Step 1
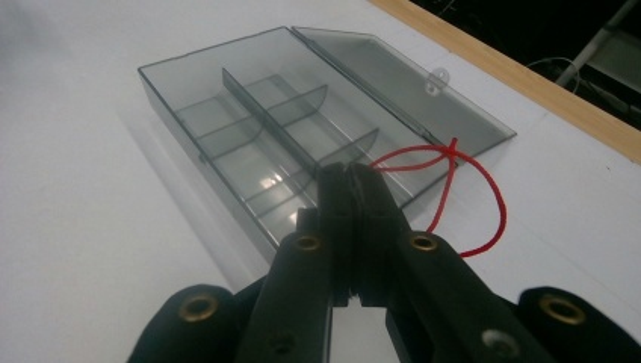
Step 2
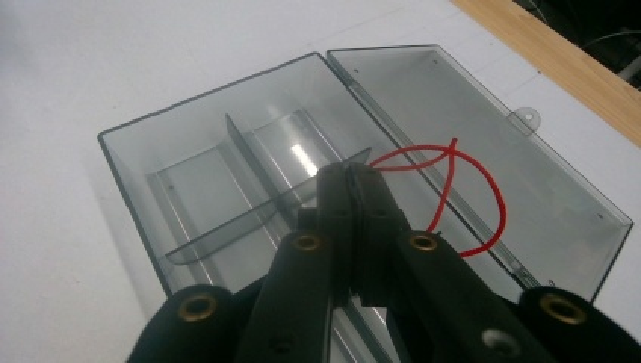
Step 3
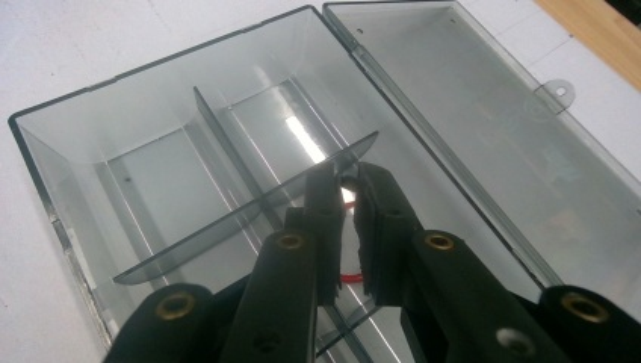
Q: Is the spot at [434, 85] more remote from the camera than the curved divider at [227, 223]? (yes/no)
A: yes
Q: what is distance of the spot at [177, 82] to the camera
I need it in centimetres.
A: Estimated at 13 centimetres.
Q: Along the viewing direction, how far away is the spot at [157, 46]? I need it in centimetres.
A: I'd estimate 18 centimetres.
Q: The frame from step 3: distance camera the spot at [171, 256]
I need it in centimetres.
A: I'd say 13 centimetres.
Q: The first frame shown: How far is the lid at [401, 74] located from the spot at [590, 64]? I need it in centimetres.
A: Somewhere around 143 centimetres.
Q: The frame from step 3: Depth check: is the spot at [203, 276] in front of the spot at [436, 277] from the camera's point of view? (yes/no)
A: no
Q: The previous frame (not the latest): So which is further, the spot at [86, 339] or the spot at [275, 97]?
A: The spot at [275, 97] is further away.
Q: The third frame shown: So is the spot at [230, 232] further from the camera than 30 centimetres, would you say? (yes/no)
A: no
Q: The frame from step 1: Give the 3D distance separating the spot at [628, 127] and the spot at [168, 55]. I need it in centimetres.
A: Close to 48 centimetres.
